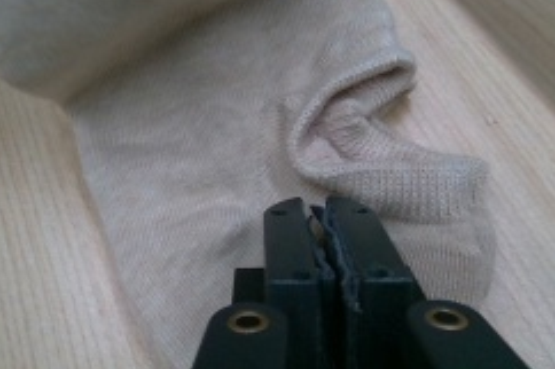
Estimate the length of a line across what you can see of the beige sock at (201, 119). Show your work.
Real size: about 8.2 cm
Edge pixels: (90, 185), (386, 11)
Size in pixels = sqrt((386 - 90)^2 + (185 - 11)^2) = 343 px
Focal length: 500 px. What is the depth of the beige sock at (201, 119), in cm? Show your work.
Distance from the camera = focal length * real size / size in pixels = 500 * 8.2 / 343 = 12.0 cm
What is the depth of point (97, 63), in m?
0.12
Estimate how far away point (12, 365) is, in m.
0.11
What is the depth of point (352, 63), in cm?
11.0
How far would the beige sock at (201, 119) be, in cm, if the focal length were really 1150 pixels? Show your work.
Distance from the camera = focal length * real size / size in pixels = 1150 * 8.2 / 343 = 27.5 cm
